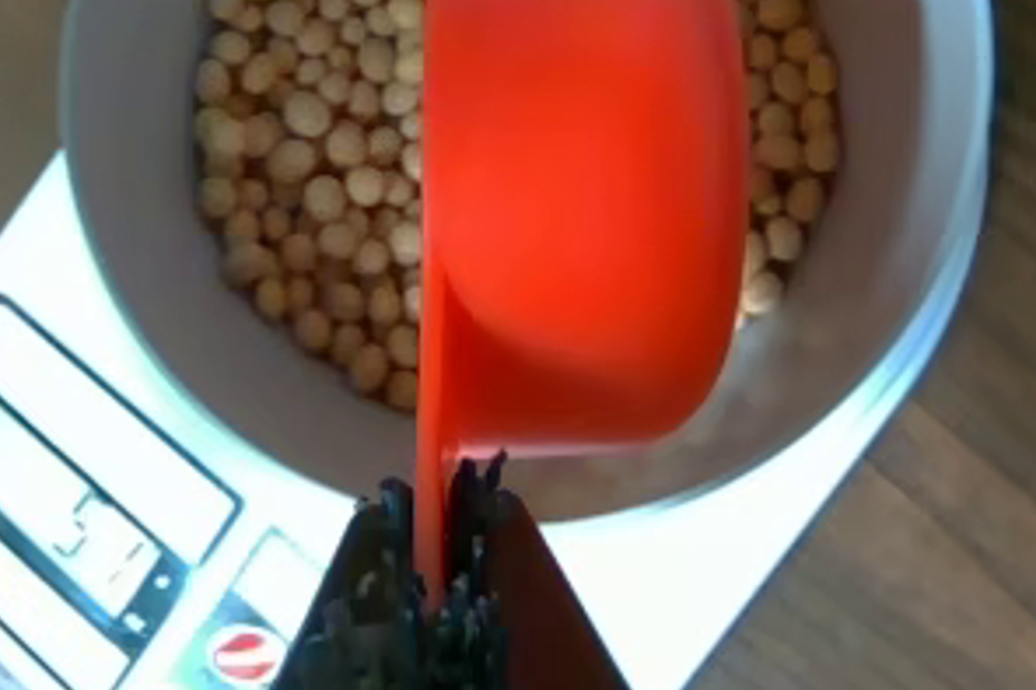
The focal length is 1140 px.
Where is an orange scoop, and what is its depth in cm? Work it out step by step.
Location: (582, 50)
Endpoints: (424, 233), (739, 242)
Span in pixels = sqrt((739 - 424)**2 + (242 - 233)**2) = 315 px
True span ~ 2.8 cm
Distance = focal length * true span / span in pixels = 1140 * 2.8 / 315 = 10.1 cm
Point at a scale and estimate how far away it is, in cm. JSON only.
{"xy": [117, 541], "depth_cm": 21.9}
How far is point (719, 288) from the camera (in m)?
0.10
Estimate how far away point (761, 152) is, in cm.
17.1
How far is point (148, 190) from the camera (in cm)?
16.7
